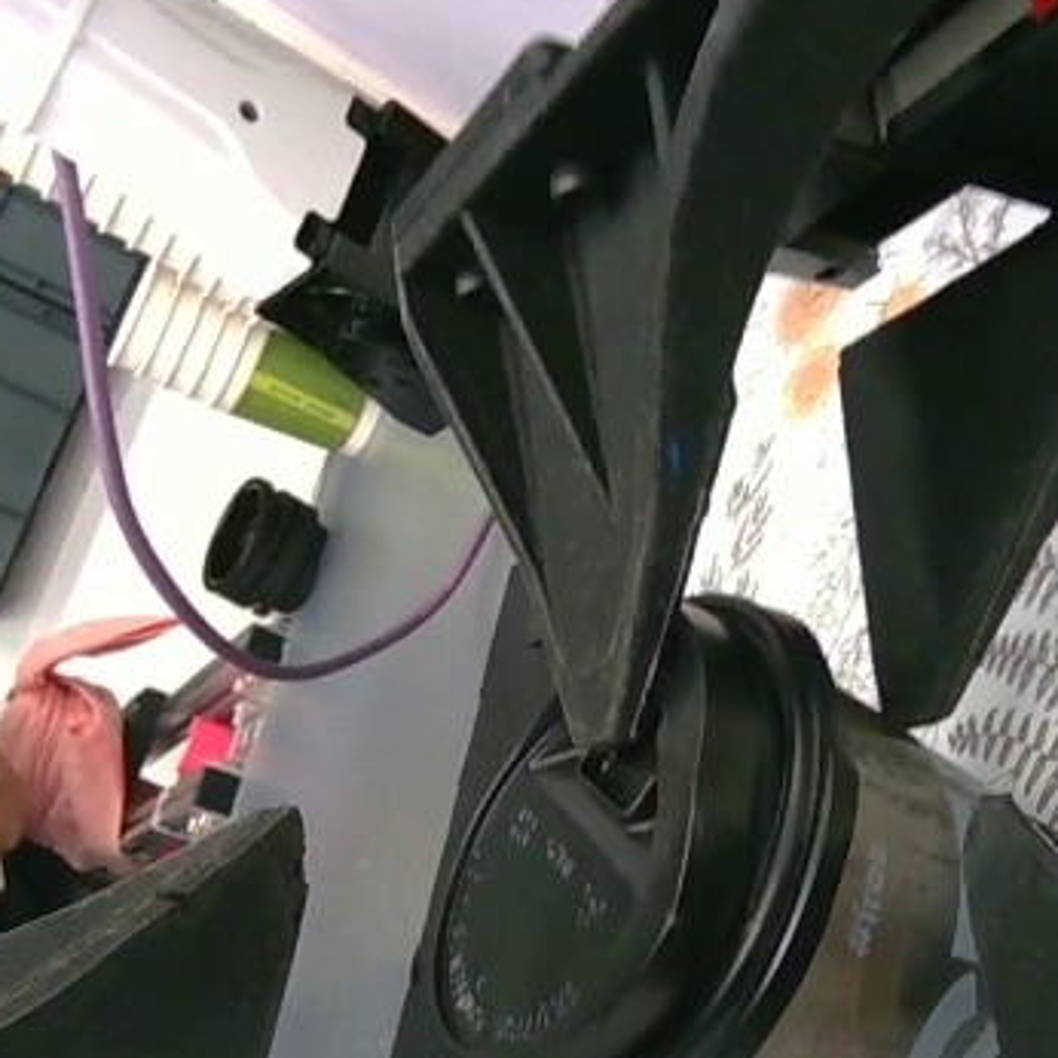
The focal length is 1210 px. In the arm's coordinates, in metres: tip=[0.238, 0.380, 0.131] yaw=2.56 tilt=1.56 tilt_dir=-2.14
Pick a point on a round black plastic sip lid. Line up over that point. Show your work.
Round black plastic sip lid: at (628, 921)
Where the gripper would land: (718, 866)
Error right in the image ≈ -0.015 m
Error up in the image ≈ -0.003 m
Image right, in the arm's axes = (cos(yaw), sin(yaw)) = (cos(2.56), sin(2.56)) = (-0.836, 0.549)
Image up, in the arm's axes = (-sin(yaw), cos(yaw)) = (-0.549, -0.836)
Move = error right × image right + error up × image up = -0.015 × (-0.836, 0.549) + (-0.003) × (-0.549, -0.836) = (0.014, -0.006) m
Goal = tip + move = (0.238, 0.380) + (0.014, -0.006) = (0.252, 0.374) m
Length of the move = √(0.014² + (-0.006)²) = 0.015 m
Already lined up (within 0.02 m)? 0.015 < 0.02, so yes
